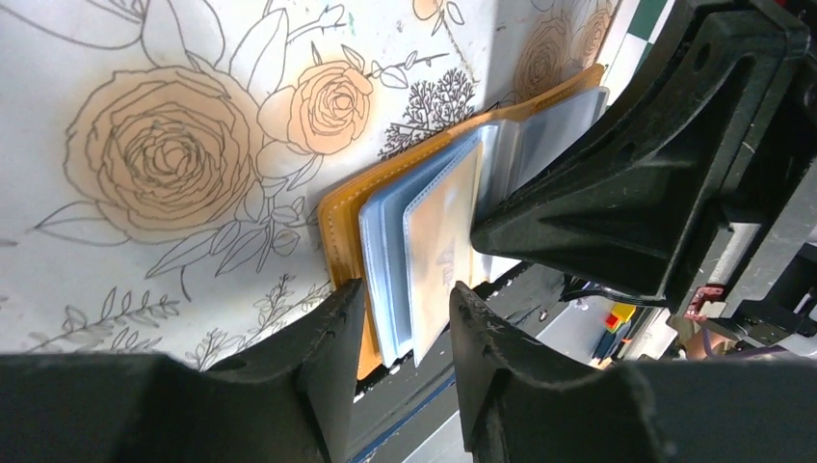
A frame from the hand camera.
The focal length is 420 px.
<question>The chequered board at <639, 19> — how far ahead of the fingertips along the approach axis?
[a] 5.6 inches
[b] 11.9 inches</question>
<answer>[a]</answer>
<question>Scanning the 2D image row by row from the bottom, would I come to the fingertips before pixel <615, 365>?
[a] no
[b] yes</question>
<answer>[a]</answer>
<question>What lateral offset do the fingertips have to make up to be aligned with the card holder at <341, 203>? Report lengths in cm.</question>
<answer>1.9 centimeters to the left.</answer>
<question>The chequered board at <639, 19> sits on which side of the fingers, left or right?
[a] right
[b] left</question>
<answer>[a]</answer>
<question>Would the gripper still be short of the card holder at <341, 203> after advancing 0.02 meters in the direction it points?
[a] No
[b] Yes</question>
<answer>[a]</answer>
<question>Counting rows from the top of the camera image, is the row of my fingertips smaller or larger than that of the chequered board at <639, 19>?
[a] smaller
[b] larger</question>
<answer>[b]</answer>
